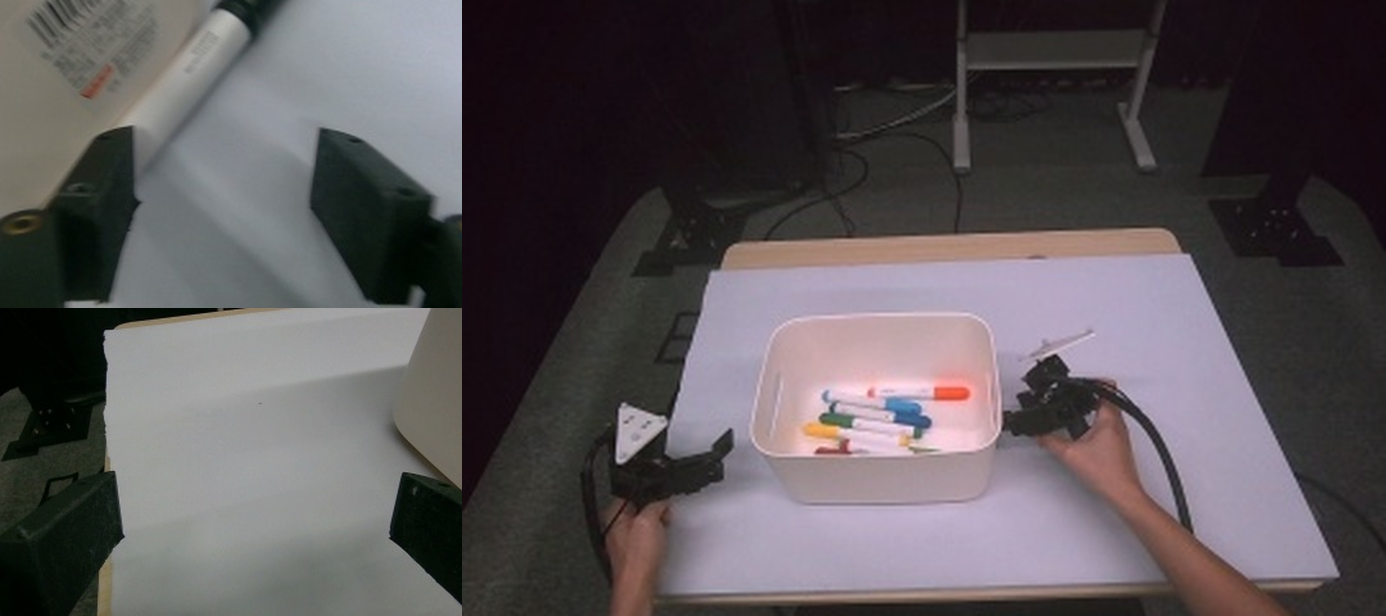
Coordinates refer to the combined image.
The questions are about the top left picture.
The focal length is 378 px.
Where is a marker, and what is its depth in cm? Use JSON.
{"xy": [214, 51], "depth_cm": 11.2}
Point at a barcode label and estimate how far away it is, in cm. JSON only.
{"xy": [89, 16], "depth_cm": 7.4}
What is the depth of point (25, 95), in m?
0.073
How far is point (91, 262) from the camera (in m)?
0.067
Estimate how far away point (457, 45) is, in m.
0.113
